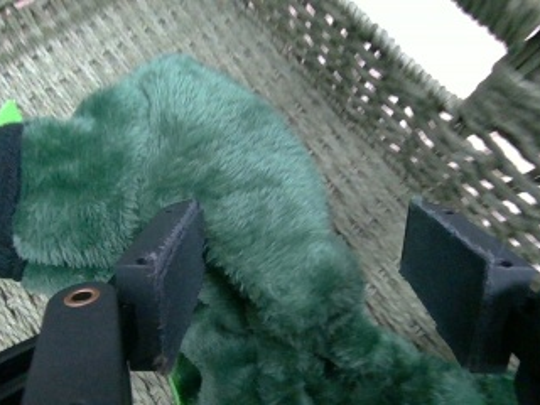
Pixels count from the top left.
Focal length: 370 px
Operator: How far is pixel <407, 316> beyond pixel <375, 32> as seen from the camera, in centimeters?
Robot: 2.9 cm
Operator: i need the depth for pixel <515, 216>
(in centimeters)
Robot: 14.1 cm
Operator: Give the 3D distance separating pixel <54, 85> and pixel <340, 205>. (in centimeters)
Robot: 18.1 cm
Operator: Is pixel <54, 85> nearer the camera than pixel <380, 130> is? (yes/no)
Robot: no
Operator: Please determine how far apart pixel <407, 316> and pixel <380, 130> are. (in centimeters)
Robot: 9.1 cm
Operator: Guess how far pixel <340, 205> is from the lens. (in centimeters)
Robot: 18.9 cm
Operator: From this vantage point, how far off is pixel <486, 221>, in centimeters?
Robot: 16.0 cm
